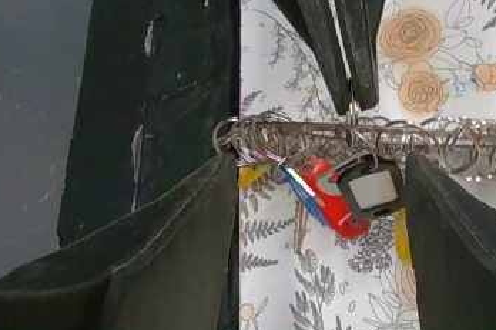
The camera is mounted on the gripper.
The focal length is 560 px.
If this photo were mirrored left-to-right, would the black-framed key tag at <369, 181> then appear to the right of the yellow tag at <248, 177>?
No
If the camera's near clipping plane were pushed steadily outward, which of the yellow tag at <248, 177> or the black-framed key tag at <369, 181> would get clipped first?
The black-framed key tag
Viewed from the camera, which direction does the black-framed key tag at <369, 181> move if it trades places with the yellow tag at <248, 177>: left or right?
Left
